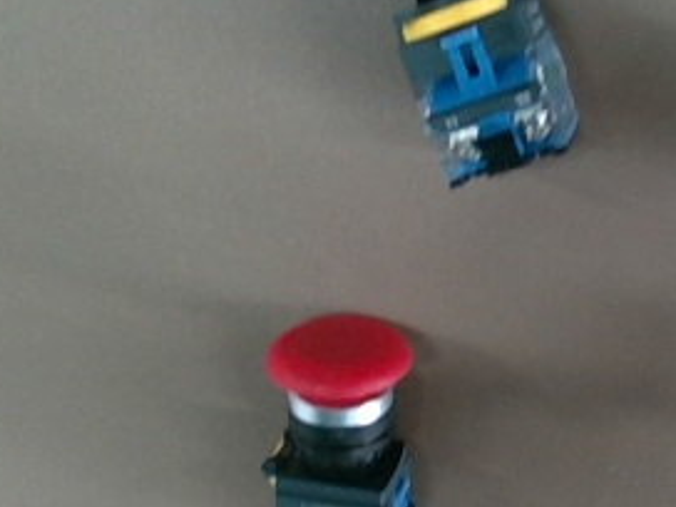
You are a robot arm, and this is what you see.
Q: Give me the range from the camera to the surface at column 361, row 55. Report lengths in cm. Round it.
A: ~25 cm
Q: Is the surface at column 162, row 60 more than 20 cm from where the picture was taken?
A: yes
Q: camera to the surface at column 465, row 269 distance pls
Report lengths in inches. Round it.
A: ~10 in
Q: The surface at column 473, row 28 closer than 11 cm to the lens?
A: no
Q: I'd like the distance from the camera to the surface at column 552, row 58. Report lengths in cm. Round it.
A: ~22 cm
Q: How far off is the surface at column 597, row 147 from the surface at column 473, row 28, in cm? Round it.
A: ~5 cm
